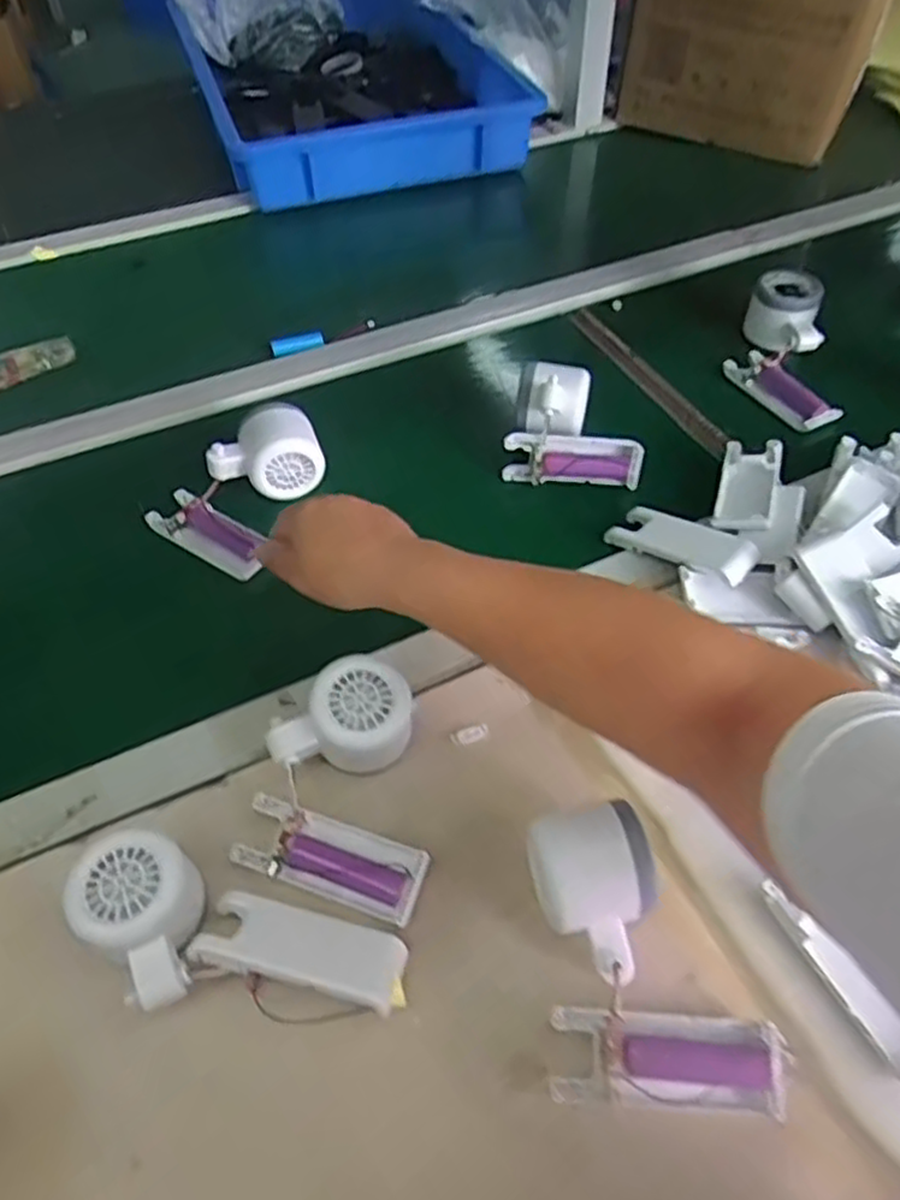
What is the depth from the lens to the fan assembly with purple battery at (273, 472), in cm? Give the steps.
Edge pixels: (306, 415), (179, 548)
True span across the view: about 13.9 cm
Apparent span = sqrt((306 - 179)^2 + (548 - 415)^2) = 184 px
Focal length: about 780 px
Distance from the camera = focal length * true span / apparent span = 780 * 13.9 / 184 = 58.9 cm
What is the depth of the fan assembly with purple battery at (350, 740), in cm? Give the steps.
Edge pixels: (392, 666), (313, 893)
True span across the view: about 13.6 cm
Apparent span = sqrt((392 - 313)^2 + (893 - 666)^2) = 240 px
Distance from the camera = focal length * true span / apparent span = 780 * 13.6 / 240 = 44.2 cm
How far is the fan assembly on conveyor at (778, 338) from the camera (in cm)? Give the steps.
Edge pixels: (792, 269), (792, 430)
True span across the view: about 14.4 cm
Apparent span = 430 - 269 = 161 px
Distance from the camera = focal length * true span / apparent span = 780 * 14.4 / 161 = 69.8 cm
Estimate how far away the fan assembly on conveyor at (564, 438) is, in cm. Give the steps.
Edge pixels: (503, 447), (643, 447)
True span across the view: about 11.1 cm
Apparent span = 643 - 503 = 140 px
Distance from the camera = focal length * true span / apparent span = 780 * 11.1 / 140 = 61.8 cm
